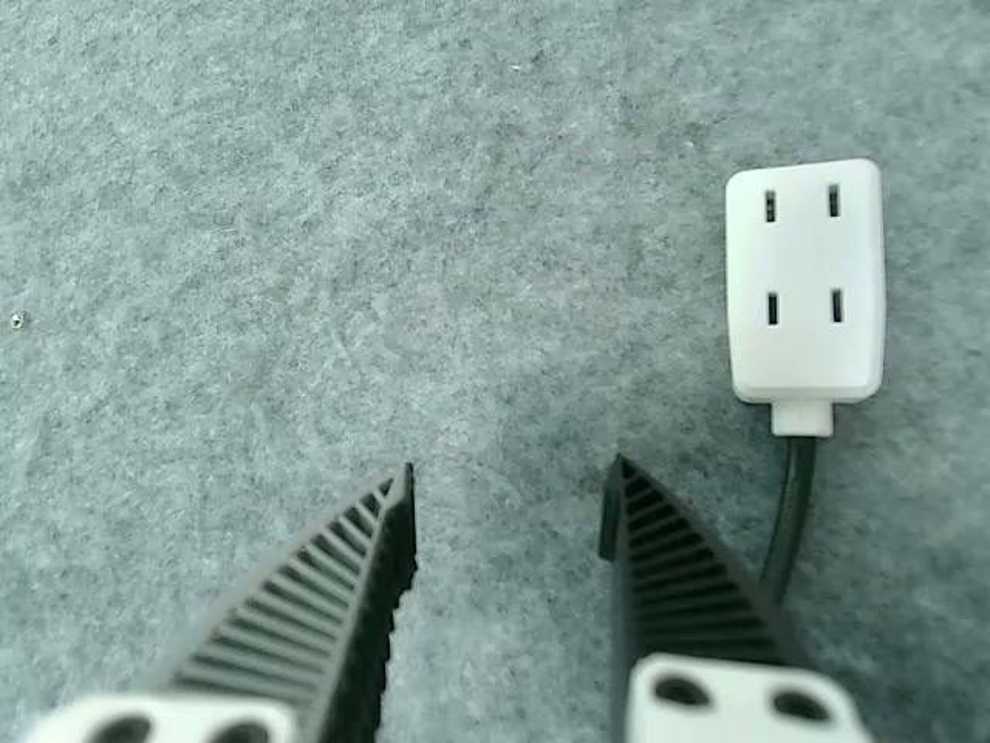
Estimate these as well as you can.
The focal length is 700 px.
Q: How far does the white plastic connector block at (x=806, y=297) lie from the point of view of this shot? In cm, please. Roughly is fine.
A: 14
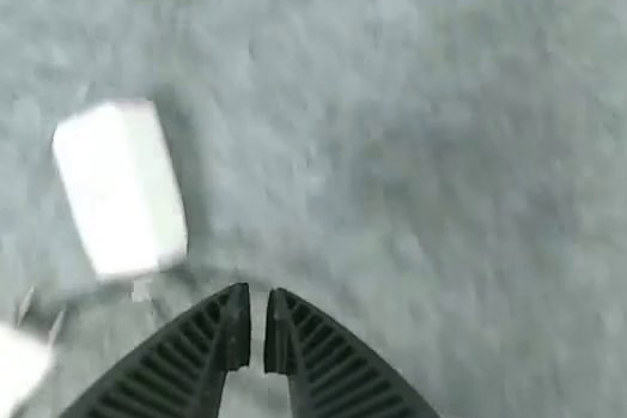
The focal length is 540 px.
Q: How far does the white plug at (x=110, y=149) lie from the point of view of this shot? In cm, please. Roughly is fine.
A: 18
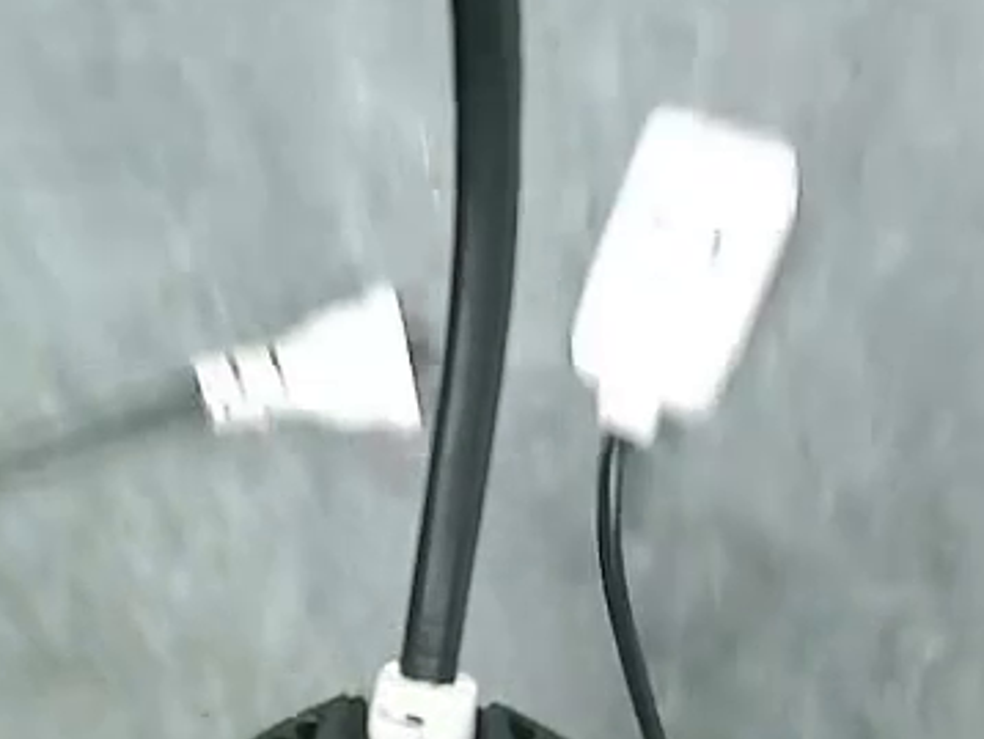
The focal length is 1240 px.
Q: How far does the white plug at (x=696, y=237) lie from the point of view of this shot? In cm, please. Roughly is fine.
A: 24
